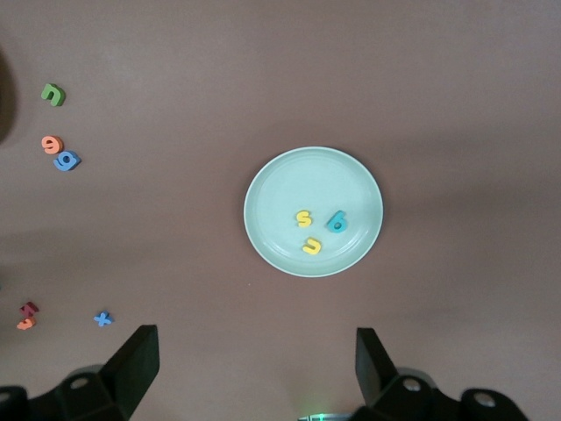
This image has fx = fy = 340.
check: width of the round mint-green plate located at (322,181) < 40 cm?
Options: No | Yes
Yes
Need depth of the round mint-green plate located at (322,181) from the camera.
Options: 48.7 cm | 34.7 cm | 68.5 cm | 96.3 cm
48.7 cm
